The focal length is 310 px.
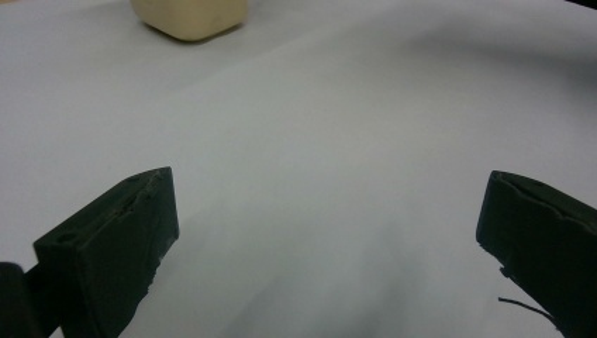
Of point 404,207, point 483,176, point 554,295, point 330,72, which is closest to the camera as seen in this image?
point 554,295

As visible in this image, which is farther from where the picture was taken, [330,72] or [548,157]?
[330,72]

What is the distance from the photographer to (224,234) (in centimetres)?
14.7

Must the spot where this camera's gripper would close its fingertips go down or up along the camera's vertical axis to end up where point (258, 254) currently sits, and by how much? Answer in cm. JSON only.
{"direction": "down", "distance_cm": 3.2}

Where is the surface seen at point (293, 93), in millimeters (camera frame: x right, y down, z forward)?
(-4, -57, 229)

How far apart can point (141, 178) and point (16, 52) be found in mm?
253

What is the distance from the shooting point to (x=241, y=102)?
0.217 m

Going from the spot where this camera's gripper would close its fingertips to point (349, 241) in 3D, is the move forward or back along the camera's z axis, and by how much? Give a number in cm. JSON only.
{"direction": "forward", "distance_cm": 3.6}

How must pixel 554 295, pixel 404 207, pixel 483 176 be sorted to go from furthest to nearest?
pixel 483 176
pixel 404 207
pixel 554 295

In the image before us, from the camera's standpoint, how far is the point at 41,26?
0.874 ft

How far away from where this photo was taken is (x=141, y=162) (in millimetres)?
172

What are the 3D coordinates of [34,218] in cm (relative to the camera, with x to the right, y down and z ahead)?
(-12.5, 2.4, 14.4)

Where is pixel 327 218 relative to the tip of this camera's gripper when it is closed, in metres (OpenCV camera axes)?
(0.005, 0.018, 0.044)

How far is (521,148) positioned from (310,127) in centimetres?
14.6

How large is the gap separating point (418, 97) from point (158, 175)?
0.699ft

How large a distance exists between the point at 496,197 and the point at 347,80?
18.4cm

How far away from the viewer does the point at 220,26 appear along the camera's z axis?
0.269 m

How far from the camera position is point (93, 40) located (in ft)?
0.846

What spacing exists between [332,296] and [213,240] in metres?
0.061

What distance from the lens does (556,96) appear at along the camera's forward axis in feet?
0.845

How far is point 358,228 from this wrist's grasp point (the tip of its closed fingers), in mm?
52

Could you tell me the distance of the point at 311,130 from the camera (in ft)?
0.666

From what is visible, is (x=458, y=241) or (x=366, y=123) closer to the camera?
(x=458, y=241)

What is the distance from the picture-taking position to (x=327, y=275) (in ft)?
0.451

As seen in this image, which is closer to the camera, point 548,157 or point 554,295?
point 554,295

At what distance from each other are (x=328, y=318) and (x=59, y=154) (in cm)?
17.0

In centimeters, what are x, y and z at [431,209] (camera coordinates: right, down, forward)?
(7.3, 2.2, 16.7)
